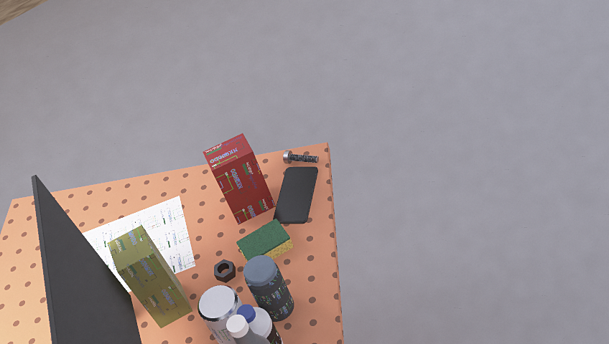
- How much farther than the box @ (149, 276) is the bolt @ (298, 158) from the camera? Reply in plain English.
- The camera's distance to the bolt @ (298, 158) is greater than its distance to the box @ (149, 276) by 0.30 m.
- closer one? point (401, 92) / the can @ (219, 310)
Reply in plain English.
- Between the can @ (219, 310) and point (401, 92), the nearer to the camera turns out to be the can @ (219, 310).
- Is the distance from the camera to point (600, 88) smaller than the distance from the camera to point (262, 227)? Write 1 for yes and 0 for no.
- 0
- how about point (419, 67), is it farther than 1 m from the camera
Write 1 for yes and 0 for no.
- 1
- how far is the sponge @ (266, 241) from the bolt @ (298, 158) in real life
Reply in plain English.
- The sponge @ (266, 241) lies at a distance from the bolt @ (298, 158) of about 0.24 m.
